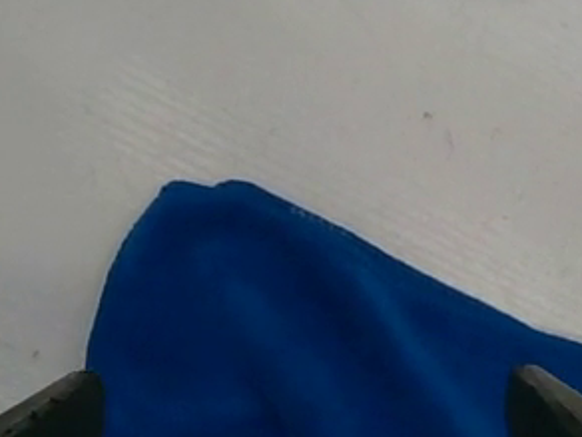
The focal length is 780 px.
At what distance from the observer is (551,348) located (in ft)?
0.89

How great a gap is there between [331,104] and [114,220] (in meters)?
0.09

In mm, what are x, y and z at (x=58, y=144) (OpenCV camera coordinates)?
(-79, -25, 273)

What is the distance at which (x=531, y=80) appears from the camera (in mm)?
285

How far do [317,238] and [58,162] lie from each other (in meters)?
0.09

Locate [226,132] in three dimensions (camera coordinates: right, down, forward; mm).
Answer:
(-22, -30, 276)

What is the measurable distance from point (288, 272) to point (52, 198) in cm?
8.4

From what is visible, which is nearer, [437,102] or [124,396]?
[124,396]

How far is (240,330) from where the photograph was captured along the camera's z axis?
26.6 cm

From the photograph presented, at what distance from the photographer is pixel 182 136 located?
0.903 ft

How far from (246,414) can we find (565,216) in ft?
0.44

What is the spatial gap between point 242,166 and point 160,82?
0.04m

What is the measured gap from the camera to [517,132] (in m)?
0.28

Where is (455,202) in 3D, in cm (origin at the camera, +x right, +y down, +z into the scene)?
(5.9, -0.6, 27.7)

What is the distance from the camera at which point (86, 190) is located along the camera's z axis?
0.890 feet

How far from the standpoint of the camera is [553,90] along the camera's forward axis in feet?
0.93

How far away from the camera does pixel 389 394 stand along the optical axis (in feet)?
0.87

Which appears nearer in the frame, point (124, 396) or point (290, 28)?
point (124, 396)

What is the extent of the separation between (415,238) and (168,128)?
0.10 metres

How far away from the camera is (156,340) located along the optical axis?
265 millimetres
